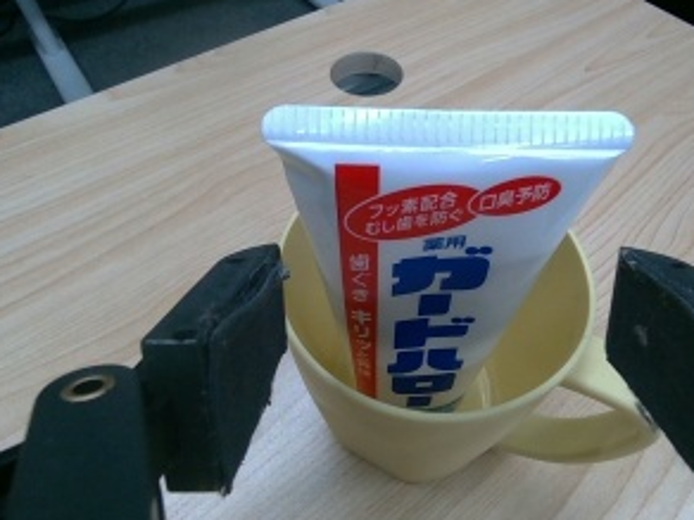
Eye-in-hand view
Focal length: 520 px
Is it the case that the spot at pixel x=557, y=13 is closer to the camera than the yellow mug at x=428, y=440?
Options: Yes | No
No
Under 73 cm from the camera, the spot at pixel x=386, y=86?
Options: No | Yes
Yes
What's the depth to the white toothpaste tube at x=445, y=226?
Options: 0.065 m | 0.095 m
0.095 m
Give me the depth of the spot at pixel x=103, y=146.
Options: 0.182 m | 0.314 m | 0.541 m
0.314 m
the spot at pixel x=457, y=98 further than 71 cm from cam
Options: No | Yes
No
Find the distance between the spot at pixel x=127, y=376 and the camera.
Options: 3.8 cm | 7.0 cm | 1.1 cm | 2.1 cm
7.0 cm
